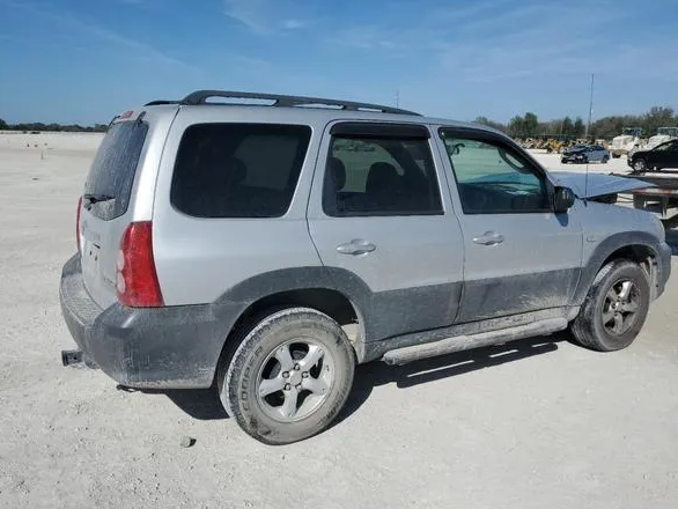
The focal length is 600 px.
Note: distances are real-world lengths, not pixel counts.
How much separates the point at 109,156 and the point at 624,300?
13.6 ft

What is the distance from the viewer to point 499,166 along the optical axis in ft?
15.1

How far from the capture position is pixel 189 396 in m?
4.17

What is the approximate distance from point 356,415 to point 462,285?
3.63 feet

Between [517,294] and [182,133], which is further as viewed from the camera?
[517,294]

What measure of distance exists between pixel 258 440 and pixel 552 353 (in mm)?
2751

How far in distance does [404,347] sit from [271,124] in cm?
164

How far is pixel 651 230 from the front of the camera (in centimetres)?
511

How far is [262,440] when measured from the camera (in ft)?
11.4

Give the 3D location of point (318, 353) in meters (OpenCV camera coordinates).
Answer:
(-0.12, 0.59, 3.59)

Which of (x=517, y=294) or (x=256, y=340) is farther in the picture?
(x=517, y=294)

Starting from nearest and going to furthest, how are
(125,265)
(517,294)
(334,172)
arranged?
(125,265)
(334,172)
(517,294)

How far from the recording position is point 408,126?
3.99 m

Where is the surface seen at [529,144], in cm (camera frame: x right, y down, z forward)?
(2450, -1422, 7776)

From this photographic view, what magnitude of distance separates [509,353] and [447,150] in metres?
1.92

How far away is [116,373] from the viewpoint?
10.4 feet

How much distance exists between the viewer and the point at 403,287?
149 inches

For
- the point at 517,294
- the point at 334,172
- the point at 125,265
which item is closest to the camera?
the point at 125,265

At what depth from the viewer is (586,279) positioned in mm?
4750

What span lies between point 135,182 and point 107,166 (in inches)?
27.0

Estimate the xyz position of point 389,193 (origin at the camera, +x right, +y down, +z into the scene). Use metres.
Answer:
(0.32, -0.39, 3.84)

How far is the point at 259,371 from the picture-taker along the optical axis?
11.2 feet

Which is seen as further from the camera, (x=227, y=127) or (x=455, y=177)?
(x=455, y=177)
